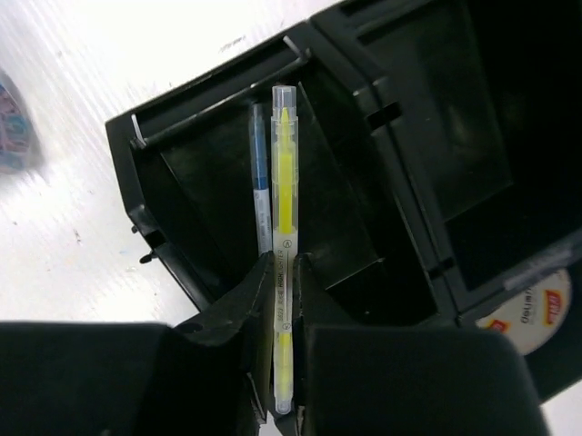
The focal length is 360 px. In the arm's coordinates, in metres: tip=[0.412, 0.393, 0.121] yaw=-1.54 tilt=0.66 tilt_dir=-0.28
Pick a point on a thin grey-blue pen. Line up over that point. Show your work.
Thin grey-blue pen: pixel (261, 173)
Spot straight below the gripper: (285, 261)
Gap right in the picture ≈ 0.002 m
Gap up in the picture ≈ 0.026 m
Picture right, in the arm's axes = (cos(yaw), sin(yaw)) = (cos(-1.54), sin(-1.54)) = (0.031, -1.000)
Picture up, in the arm's axes = (-sin(yaw), cos(yaw)) = (1.000, 0.031)
Move = gap right × picture right + gap up × picture up = 0.002 × (0.031, -1.000) + 0.026 × (1.000, 0.031) = (0.026, -0.001) m
New position = tip + move = (0.412, 0.393) + (0.026, -0.001) = (0.438, 0.392) m
Distance to move = √(0.026² + (-0.001)²) = 0.026 m
Lined up already (within 0.02 m)? 0.026 ≥ 0.02, so no
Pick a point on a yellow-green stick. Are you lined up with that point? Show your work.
Yellow-green stick: pixel (284, 182)
Spot straight below the gripper: (285, 261)
Gap right in the picture ≈ -0.001 m
Gap up in the picture ≈ 0.034 m
Picture right, in the arm's axes = (cos(yaw), sin(yaw)) = (cos(-1.54), sin(-1.54)) = (0.031, -1.000)
Picture up, in the arm's axes = (-sin(yaw), cos(yaw)) = (1.000, 0.031)
Move = gap right × picture right + gap up × picture up = -0.001 × (0.031, -1.000) + 0.034 × (1.000, 0.031) = (0.034, 0.002) m
New position = tip + move = (0.412, 0.393) + (0.034, 0.002) = (0.446, 0.395) m
Distance to move = √(0.034² + 0.002²) = 0.034 m
Lined up (within 0.02 m)? 0.034 ≥ 0.02, so no
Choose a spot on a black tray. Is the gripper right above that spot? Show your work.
Black tray: pixel (136, 173)
Spot straight below the gripper: (285, 261)
Gap right in the picture ≈ -0.061 m
Gap up in the picture ≈ 0.034 m
Picture right, in the arm's axes = (cos(yaw), sin(yaw)) = (cos(-1.54), sin(-1.54)) = (0.031, -1.000)
Picture up, in the arm's axes = (-sin(yaw), cos(yaw)) = (1.000, 0.031)
Move = gap right × picture right + gap up × picture up = -0.061 × (0.031, -1.000) + 0.034 × (1.000, 0.031) = (0.032, 0.062) m
New position = tip + move = (0.412, 0.393) + (0.032, 0.062) = (0.444, 0.455) m
Distance to move = √(0.032² + 0.062²) = 0.070 m
Lined up (within 0.02 m)? 0.070 ≥ 0.02, so no
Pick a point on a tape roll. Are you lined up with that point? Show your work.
Tape roll: pixel (536, 313)
Spot straight below the gripper: (285, 261)
Gap right in the picture ≈ 0.217 m
Gap up in the picture ≈ -0.089 m
Picture right, in the arm's axes = (cos(yaw), sin(yaw)) = (cos(-1.54), sin(-1.54)) = (0.031, -1.000)
Picture up, in the arm's axes = (-sin(yaw), cos(yaw)) = (1.000, 0.031)
Move = gap right × picture right + gap up × picture up = 0.217 × (0.031, -1.000) + (-0.089) × (1.000, 0.031) = (-0.082, -0.220) m
New position = tip + move = (0.412, 0.393) + (-0.082, -0.220) = (0.330, 0.173) m
Distance to move = √((-0.082)² + (-0.220)²) = 0.235 m
Lined up (within 0.02 m)? 0.235 ≥ 0.02, so no
